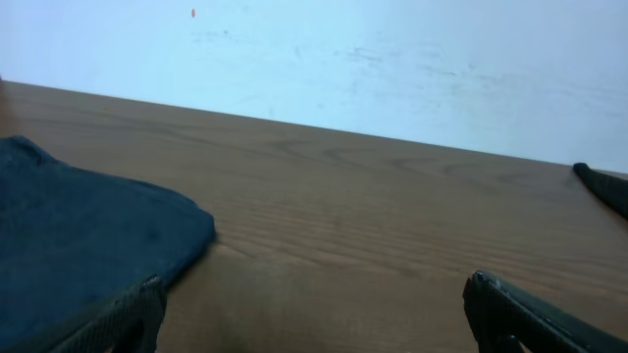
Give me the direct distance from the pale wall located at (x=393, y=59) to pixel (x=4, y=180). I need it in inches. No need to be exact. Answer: ~21 inches
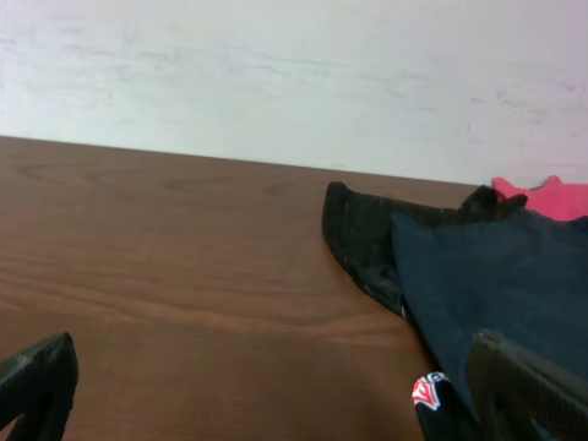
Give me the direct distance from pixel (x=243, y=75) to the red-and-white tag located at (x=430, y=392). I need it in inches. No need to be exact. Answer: ~17 inches
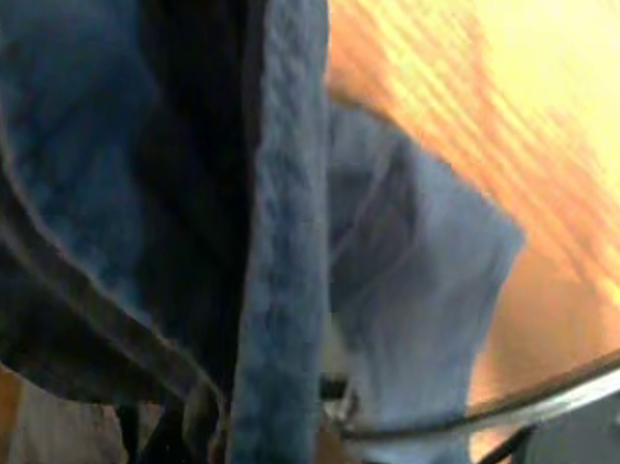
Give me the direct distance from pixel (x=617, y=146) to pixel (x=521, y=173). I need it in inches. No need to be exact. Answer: ~5 inches
